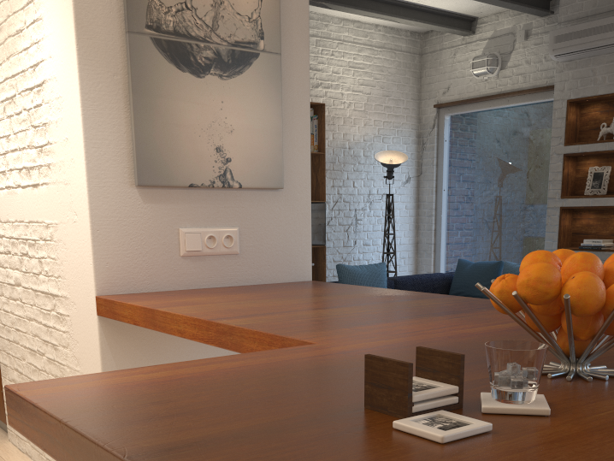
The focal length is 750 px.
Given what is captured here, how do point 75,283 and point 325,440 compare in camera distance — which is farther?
point 75,283

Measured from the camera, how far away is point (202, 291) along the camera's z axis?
293 centimetres

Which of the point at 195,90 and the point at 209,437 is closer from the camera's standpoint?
the point at 209,437

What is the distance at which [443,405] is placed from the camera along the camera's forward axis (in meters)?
1.06

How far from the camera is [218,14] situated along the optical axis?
10.1ft

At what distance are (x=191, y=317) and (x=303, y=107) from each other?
4.68 ft

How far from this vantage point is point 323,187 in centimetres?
711

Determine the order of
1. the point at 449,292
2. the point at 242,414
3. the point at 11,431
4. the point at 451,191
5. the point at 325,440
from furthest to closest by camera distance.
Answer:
the point at 451,191 → the point at 449,292 → the point at 11,431 → the point at 242,414 → the point at 325,440

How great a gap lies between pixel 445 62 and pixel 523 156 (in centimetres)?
136

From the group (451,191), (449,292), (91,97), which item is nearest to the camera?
(91,97)

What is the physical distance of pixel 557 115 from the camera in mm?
6748

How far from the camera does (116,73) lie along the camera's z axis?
2.86 m

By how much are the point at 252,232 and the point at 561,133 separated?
4.35 metres

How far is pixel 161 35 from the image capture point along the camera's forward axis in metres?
2.94

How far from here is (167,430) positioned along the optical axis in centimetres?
98

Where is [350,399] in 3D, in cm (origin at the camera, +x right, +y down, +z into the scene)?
(7, 26, 114)

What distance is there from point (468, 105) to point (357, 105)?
3.64ft

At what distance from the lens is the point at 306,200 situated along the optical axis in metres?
3.36

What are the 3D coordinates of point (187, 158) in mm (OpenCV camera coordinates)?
(-455, -264, 2993)

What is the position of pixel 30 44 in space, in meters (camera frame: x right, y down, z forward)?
(-1.08, -0.70, 3.16)

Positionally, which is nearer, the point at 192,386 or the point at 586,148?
the point at 192,386

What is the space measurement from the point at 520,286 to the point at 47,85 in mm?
2338

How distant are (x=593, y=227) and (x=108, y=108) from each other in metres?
4.97
